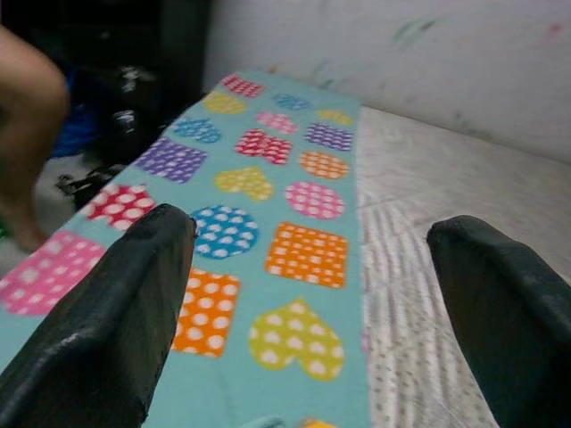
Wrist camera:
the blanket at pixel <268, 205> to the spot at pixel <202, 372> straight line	35.5 centimetres
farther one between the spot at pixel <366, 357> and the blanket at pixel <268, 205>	the blanket at pixel <268, 205>
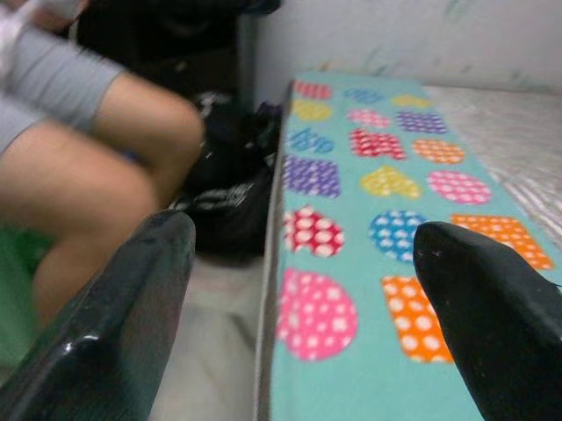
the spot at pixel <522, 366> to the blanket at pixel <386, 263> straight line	50.1 centimetres
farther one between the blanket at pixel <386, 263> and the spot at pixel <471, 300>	the blanket at pixel <386, 263>
